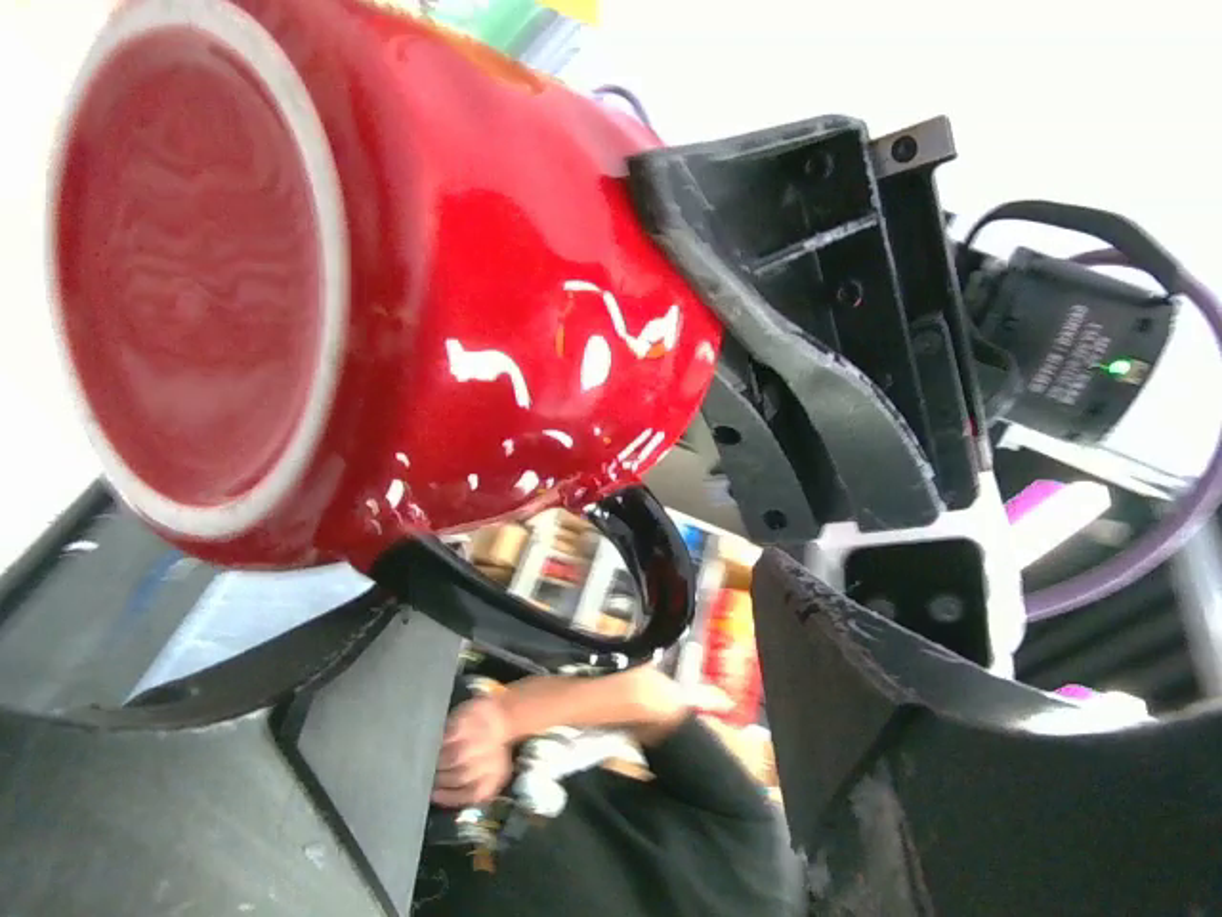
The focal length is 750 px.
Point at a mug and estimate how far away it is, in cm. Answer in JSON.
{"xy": [371, 314], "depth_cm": 8.4}
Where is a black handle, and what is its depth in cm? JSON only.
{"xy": [422, 572], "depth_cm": 10.7}
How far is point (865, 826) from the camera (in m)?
0.083
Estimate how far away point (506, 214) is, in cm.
9.3
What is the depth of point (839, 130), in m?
0.157
